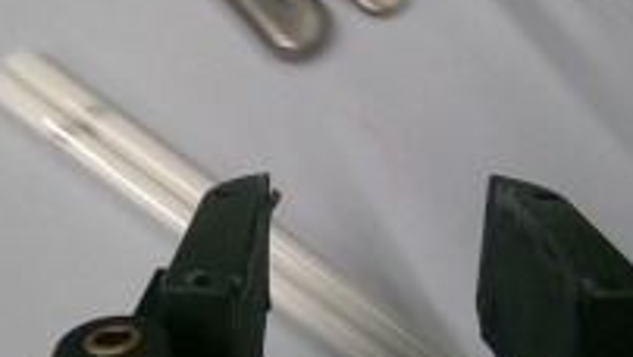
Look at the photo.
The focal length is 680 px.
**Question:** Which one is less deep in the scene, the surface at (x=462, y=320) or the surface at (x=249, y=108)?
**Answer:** surface at (x=462, y=320)

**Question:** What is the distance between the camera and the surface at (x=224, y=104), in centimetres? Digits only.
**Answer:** 16.4

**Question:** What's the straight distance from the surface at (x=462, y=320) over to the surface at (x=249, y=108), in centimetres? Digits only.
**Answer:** 7.0

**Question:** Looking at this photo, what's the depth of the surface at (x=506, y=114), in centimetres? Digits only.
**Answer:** 15.4

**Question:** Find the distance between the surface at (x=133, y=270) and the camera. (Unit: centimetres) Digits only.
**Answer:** 14.7

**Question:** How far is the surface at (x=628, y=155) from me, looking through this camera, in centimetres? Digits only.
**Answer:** 14.6

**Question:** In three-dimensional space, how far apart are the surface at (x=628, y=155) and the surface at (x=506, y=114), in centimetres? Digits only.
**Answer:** 2.7

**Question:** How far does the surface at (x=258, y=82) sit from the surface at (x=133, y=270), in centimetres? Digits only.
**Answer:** 5.4

